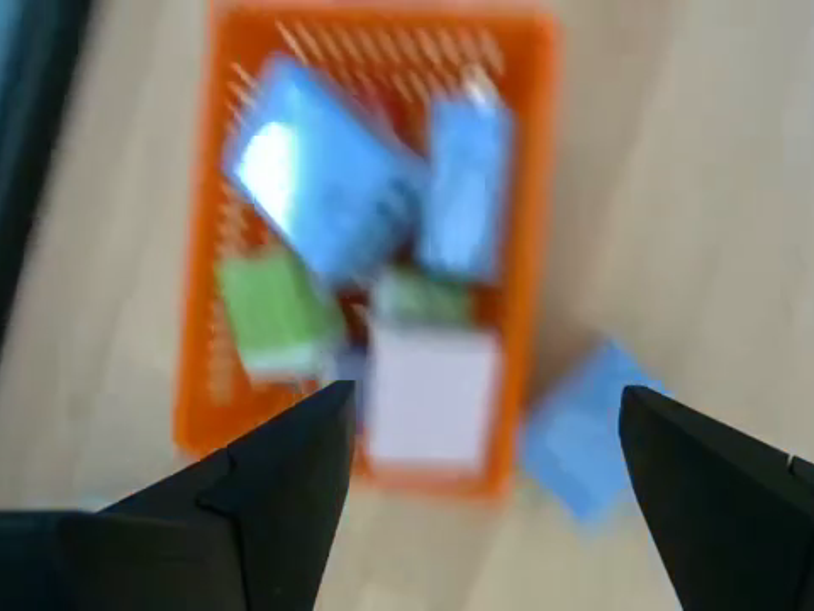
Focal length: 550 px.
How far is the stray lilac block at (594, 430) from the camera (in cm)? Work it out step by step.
Real size ~ 5.4 cm
Edges: (544, 488), (645, 374)
Size in pixels = sqrt((645 - 544)**2 + (488 - 374)**2) = 152 px
Distance from the camera = focal length * real size / size in pixels = 550 * 5.4 / 152 = 19.5 cm
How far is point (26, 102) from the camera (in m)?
0.23
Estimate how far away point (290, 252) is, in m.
0.18
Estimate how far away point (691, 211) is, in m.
0.21
